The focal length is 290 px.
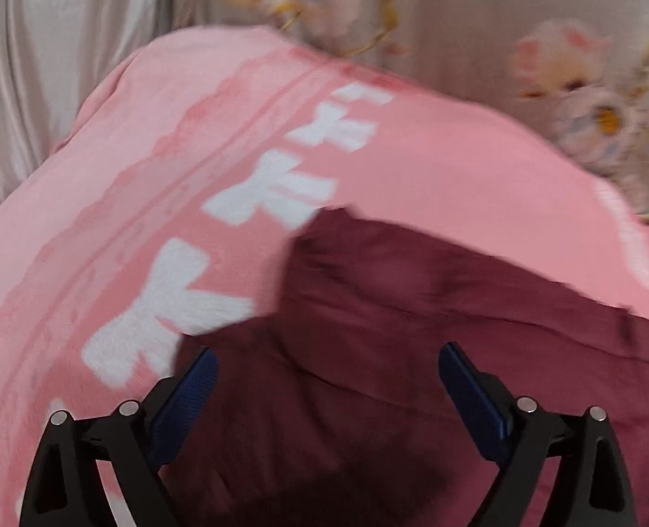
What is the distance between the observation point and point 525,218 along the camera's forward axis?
28.0 centimetres

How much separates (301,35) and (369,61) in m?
0.142

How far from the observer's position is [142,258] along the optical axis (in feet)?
0.590

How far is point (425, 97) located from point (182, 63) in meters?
0.404

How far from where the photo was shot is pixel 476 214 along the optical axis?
270 mm

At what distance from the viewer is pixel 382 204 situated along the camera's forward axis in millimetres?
256

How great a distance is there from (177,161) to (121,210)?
0.084 meters

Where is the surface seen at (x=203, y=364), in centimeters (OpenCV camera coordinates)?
(-4.7, 3.9, 10.0)

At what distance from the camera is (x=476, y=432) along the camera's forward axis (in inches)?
2.83

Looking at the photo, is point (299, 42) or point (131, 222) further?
point (299, 42)

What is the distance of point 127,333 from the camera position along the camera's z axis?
0.468 ft

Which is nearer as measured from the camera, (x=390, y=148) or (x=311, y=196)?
(x=311, y=196)

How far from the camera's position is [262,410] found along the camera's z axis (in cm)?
12.0

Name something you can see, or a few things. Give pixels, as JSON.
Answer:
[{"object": "maroon garment", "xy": [420, 381]}]

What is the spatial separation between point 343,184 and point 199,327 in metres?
0.182

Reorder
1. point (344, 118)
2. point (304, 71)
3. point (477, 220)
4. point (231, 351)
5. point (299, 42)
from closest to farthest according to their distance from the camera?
1. point (231, 351)
2. point (477, 220)
3. point (344, 118)
4. point (304, 71)
5. point (299, 42)

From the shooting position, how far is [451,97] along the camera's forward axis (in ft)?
1.444

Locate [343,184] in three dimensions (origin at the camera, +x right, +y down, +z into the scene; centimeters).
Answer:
(1.8, -7.5, 26.7)
